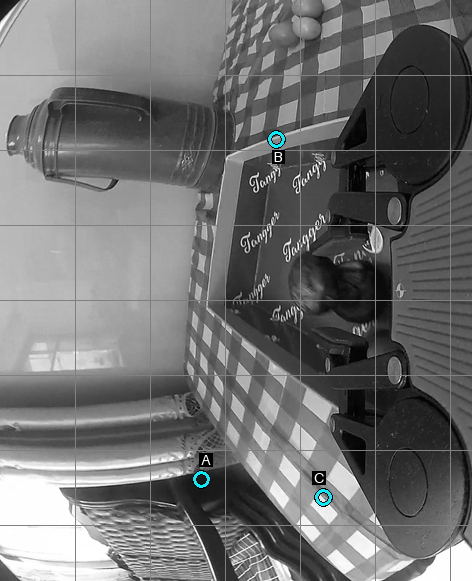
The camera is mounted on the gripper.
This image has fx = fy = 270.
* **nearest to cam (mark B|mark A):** Mark B.
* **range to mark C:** 21.0 cm.
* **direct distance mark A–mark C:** 48.5 cm.
